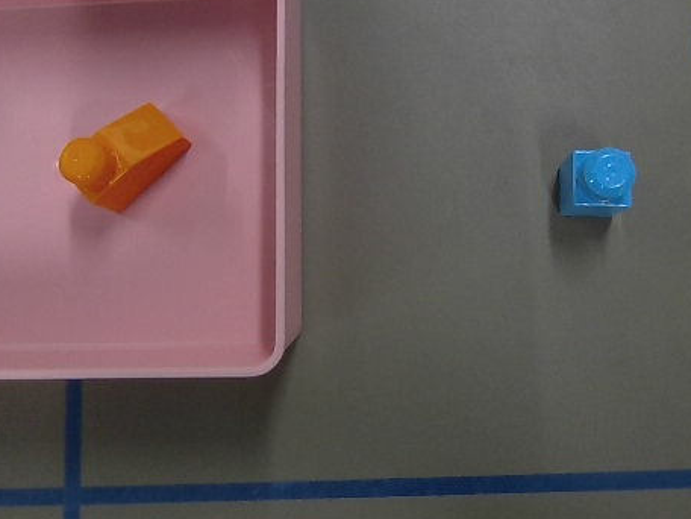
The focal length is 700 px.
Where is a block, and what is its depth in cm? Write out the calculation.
Location: (114, 164)
Edges: (80, 190), (165, 114)
Size in the image = √((165 − 80)² + (190 − 114)²) = 114 px
True size ≈ 6.7 cm
Depth = focal length × true size ÷ size in the image = 700 × 6.7 ÷ 114 = 41.1 cm
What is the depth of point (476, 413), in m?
0.40
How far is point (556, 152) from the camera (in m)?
0.42
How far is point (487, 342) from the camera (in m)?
0.41
